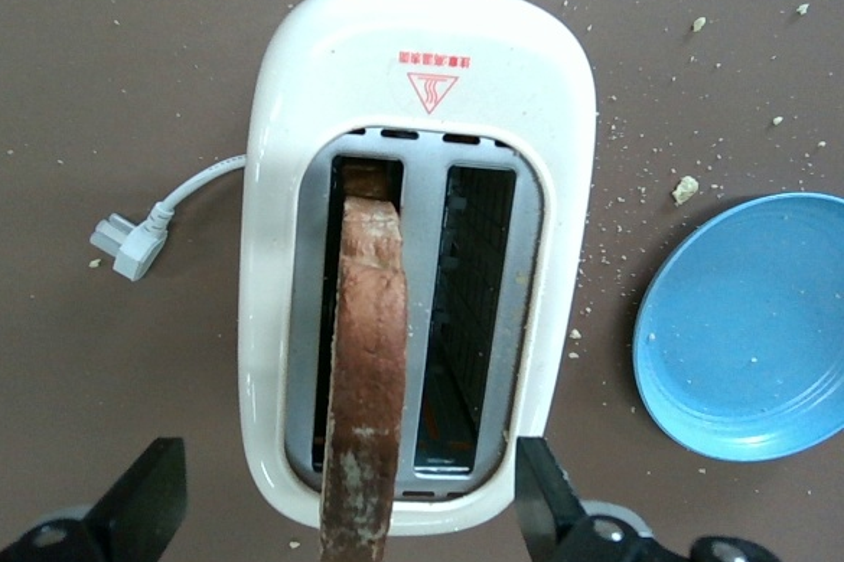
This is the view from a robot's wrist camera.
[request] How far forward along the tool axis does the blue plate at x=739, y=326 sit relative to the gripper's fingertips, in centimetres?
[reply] 23.1 centimetres
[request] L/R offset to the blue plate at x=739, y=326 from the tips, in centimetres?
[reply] 26.2 centimetres to the right
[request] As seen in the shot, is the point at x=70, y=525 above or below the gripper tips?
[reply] below
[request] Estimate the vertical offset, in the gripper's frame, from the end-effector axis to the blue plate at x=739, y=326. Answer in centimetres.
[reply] 2.1 centimetres down
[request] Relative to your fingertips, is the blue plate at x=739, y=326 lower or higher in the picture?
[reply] higher
